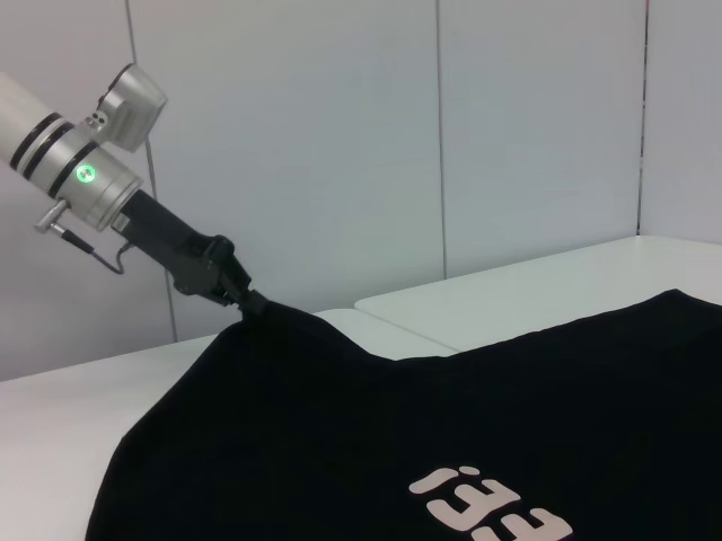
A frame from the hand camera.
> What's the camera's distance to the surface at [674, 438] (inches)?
19.3
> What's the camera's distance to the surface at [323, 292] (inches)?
35.6
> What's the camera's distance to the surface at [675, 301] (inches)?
31.3
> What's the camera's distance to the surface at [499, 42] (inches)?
37.4
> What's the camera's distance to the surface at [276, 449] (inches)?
19.7
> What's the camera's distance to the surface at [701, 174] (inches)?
41.5
